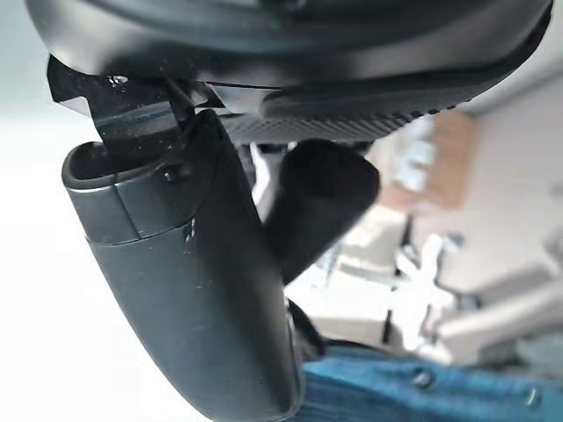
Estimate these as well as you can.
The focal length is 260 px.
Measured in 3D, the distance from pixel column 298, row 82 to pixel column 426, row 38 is 0.023 m.
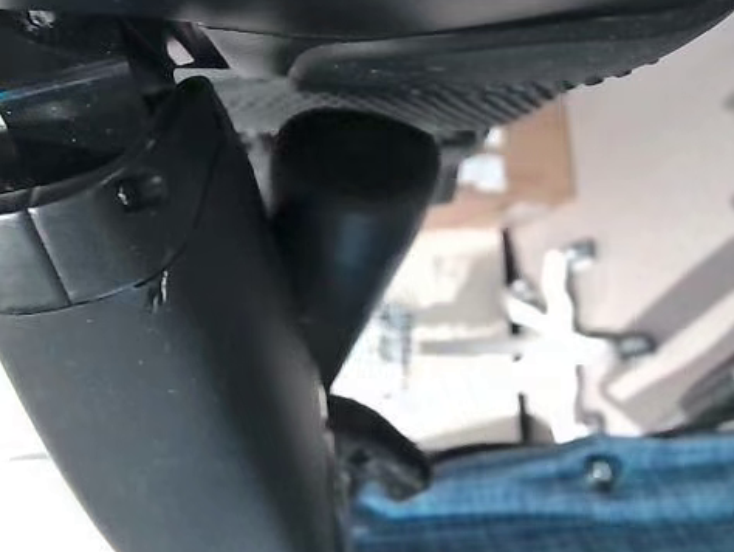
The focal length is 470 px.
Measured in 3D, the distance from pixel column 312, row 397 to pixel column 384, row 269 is 0.026 m.
